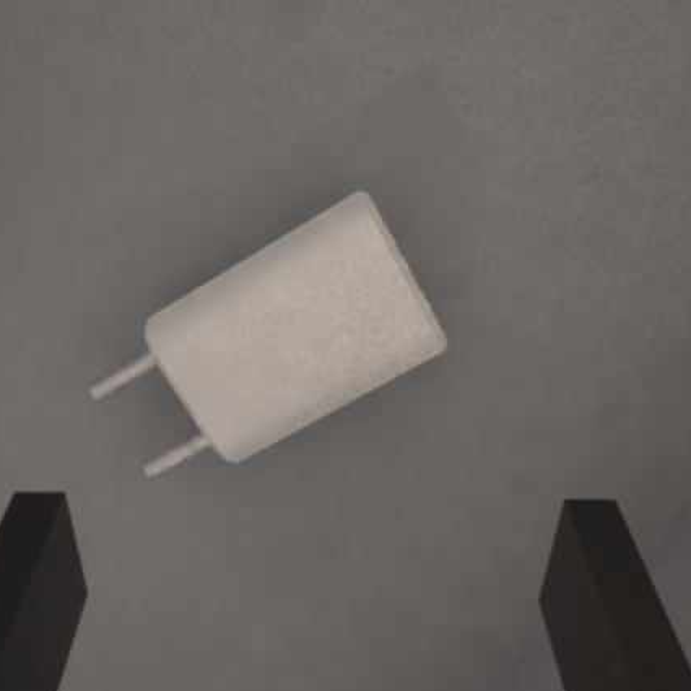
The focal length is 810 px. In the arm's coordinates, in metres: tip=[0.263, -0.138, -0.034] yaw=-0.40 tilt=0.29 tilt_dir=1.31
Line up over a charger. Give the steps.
Charger: at (286, 335)
Where the gripper would land: (326, 412)
Error right in the picture ≈ -0.006 m
Error up in the picture ≈ 0.020 m
Picture right, in the arm's axes = (cos(yaw), sin(yaw)) = (cos(-0.40), sin(-0.40)) = (0.921, -0.389)
Picture up, in the arm's axes = (-sin(yaw), cos(yaw)) = (0.389, 0.921)
Move = error right * picture right + error up * picture up = -0.006 * (0.921, -0.389) + 0.020 * (0.389, 0.921) = (0.002, 0.021) m
Goal = tip + move = (0.263, -0.138) + (0.002, 0.021) = (0.265, -0.117) m
Length of the move = sqrt(0.002^2 + 0.021^2) = 0.021 m
Already lined up (within 0.02 m)? 0.021 >= 0.02, so no
